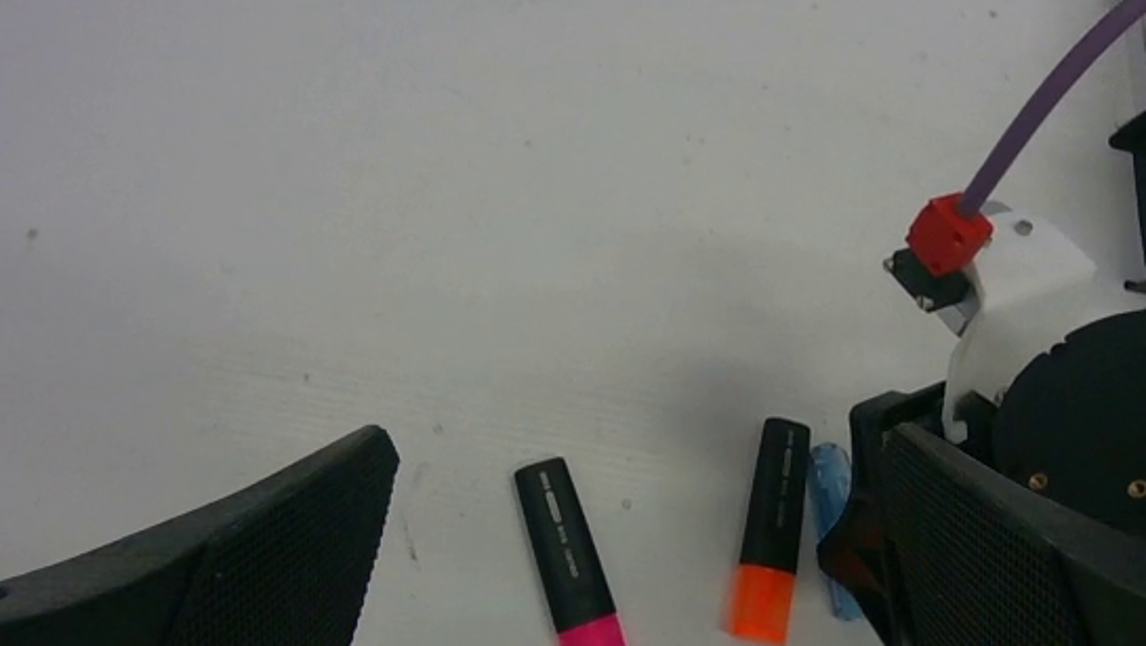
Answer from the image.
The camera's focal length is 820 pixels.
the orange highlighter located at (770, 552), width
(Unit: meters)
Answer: 0.026 meters
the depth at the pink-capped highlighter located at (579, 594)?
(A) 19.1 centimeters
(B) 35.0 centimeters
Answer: (B)
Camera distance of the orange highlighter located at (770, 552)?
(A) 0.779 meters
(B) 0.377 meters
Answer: (B)
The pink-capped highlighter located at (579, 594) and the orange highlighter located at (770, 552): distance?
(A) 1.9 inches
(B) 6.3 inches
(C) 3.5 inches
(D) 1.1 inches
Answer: (C)
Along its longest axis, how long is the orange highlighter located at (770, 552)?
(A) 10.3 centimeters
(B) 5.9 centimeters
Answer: (A)
